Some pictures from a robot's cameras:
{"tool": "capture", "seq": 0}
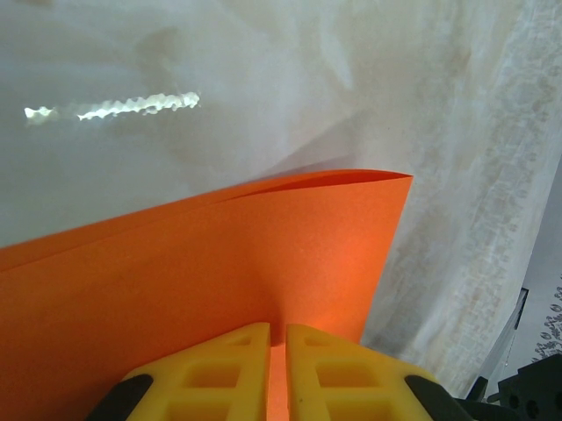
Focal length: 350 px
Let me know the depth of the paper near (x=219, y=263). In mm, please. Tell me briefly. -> It's 74 millimeters away.
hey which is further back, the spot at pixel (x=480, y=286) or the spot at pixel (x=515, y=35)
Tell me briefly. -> The spot at pixel (x=480, y=286), by depth.
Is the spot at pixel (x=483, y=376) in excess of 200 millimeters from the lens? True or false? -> True
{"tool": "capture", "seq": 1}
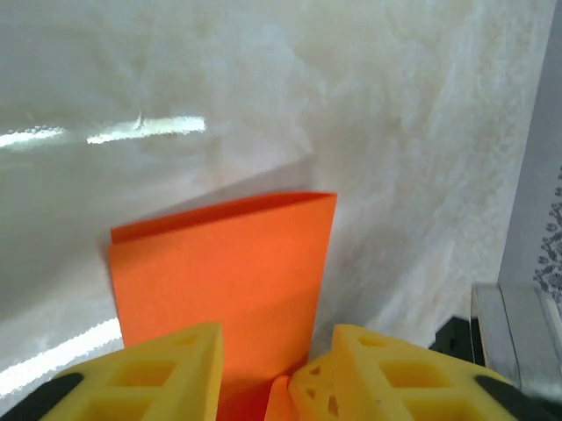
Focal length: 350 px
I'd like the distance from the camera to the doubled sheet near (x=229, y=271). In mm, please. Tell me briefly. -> 136 millimeters.
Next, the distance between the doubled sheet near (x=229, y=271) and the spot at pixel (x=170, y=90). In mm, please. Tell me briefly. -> The distance is about 70 millimeters.
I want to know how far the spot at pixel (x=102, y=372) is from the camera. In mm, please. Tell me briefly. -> 64 millimeters from the camera.
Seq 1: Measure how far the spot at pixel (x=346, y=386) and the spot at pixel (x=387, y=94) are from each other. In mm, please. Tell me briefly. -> Around 168 millimeters.
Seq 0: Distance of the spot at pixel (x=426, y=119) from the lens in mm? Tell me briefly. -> 130 millimeters.
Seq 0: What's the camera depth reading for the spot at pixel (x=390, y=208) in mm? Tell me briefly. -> Maybe 118 millimeters.
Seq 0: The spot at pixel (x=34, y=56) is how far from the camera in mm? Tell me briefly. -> About 44 millimeters.
